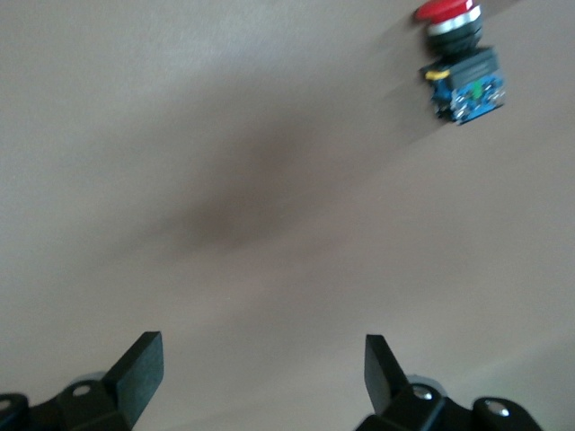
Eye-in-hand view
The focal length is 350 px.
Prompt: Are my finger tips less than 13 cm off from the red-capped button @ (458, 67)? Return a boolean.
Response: false

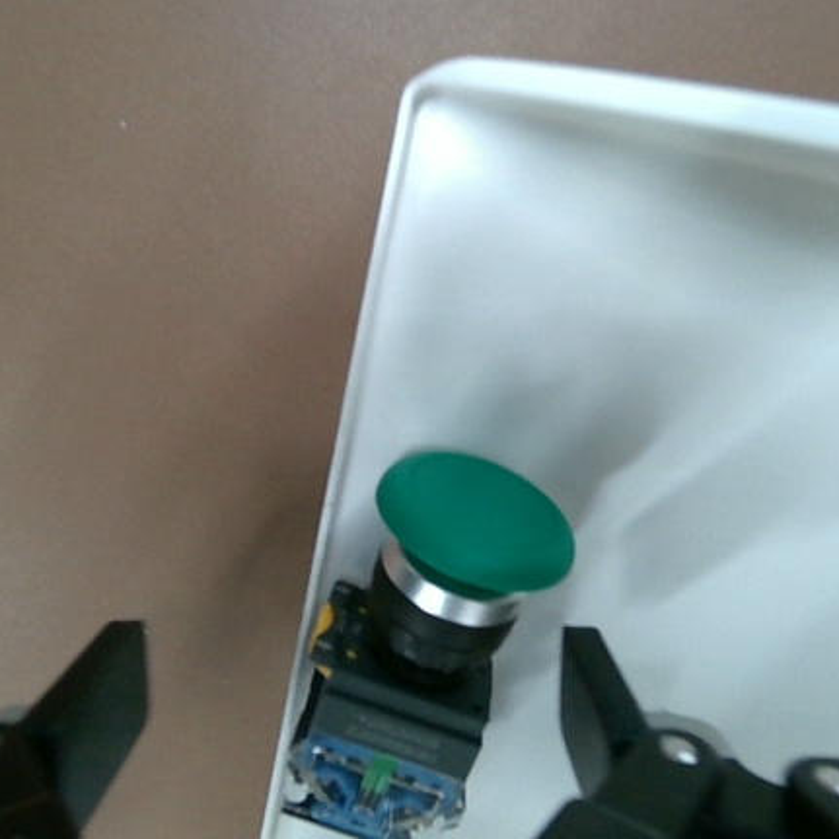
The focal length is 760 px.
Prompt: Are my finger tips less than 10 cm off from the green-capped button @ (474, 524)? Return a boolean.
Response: true

